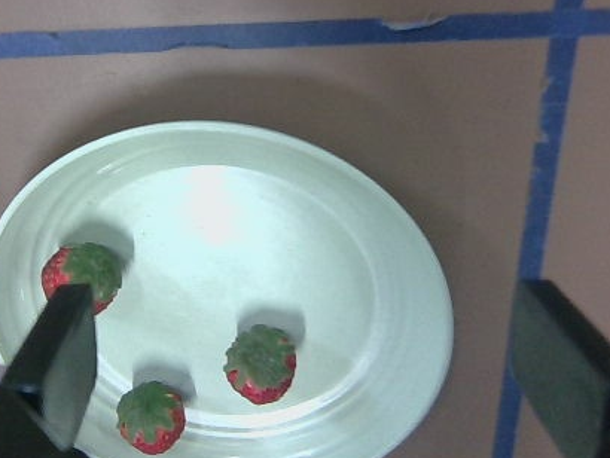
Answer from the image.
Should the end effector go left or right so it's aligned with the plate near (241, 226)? Left
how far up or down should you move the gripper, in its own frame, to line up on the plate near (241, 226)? 2.7 cm down
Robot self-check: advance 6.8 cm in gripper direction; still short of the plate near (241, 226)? Yep
